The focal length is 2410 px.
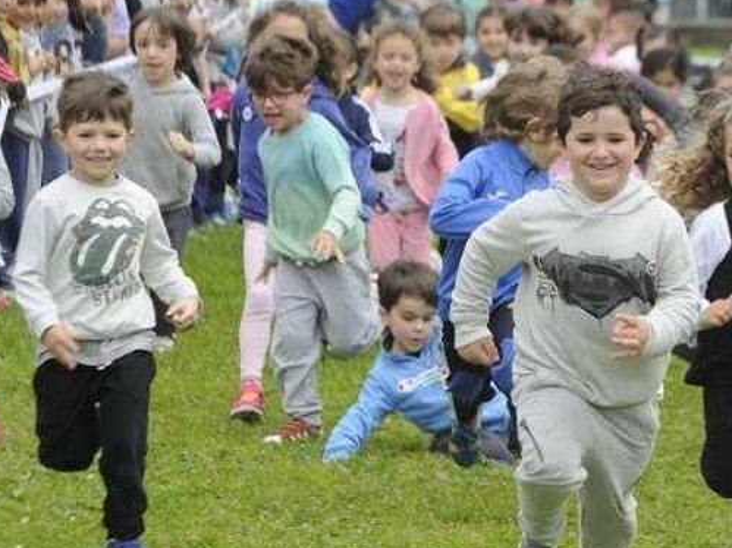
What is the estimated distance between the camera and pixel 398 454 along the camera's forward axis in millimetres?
11099

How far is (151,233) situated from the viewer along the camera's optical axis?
8.68m

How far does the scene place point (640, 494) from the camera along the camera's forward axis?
10793mm

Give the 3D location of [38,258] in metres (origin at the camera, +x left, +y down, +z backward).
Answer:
(1.14, -0.05, -8.48)

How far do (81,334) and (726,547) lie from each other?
2.94 meters

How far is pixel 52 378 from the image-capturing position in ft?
28.0

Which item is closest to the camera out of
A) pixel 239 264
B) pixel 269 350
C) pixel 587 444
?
pixel 587 444

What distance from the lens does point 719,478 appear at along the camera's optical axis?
339 inches

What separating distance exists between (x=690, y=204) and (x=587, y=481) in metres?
1.79

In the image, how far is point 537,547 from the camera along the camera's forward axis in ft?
25.8

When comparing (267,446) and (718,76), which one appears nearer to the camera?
(267,446)

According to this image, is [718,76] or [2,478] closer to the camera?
[2,478]

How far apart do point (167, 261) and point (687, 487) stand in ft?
11.0

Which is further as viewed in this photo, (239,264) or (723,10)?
(723,10)

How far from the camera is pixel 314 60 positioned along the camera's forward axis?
11.0 meters

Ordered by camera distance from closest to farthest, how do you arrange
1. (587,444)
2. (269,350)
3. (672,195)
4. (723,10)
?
(587,444) → (672,195) → (269,350) → (723,10)

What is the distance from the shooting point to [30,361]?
41.3 feet

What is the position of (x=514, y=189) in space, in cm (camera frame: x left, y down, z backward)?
(-61, -35, -992)

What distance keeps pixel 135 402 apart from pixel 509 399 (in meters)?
2.79

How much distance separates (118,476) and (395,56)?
5.39m

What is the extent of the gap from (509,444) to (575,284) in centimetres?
344

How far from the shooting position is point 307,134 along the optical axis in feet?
35.7

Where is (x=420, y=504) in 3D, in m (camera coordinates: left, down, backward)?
(-0.23, 0.97, -10.10)
